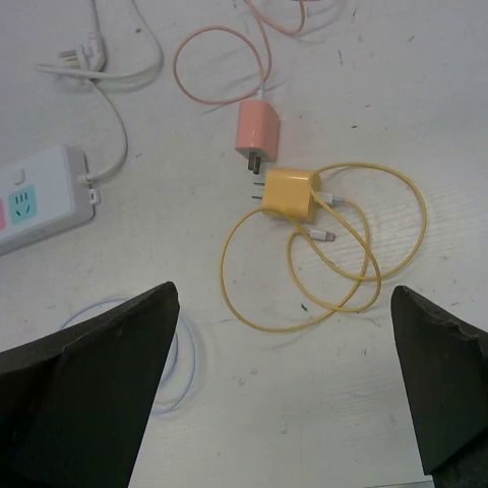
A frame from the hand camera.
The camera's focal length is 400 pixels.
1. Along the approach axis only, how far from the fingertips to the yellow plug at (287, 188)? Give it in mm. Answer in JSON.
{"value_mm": 170}
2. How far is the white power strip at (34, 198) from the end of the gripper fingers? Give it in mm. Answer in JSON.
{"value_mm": 372}
